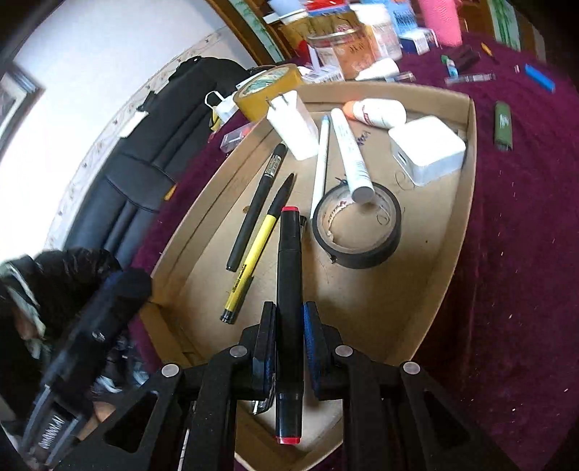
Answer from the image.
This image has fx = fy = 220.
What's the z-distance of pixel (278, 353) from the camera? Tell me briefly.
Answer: Pixel (278, 353) is at a depth of 102 millimetres.
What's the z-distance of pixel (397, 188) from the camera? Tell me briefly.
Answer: Pixel (397, 188) is at a depth of 145 millimetres.
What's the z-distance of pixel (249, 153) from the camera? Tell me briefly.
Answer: Pixel (249, 153) is at a depth of 220 millimetres.
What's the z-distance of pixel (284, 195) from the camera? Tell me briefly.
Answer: Pixel (284, 195) is at a depth of 187 millimetres.
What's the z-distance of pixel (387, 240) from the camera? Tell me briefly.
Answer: Pixel (387, 240) is at a depth of 118 millimetres.
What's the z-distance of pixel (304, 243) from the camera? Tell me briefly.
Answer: Pixel (304, 243) is at a depth of 163 millimetres.
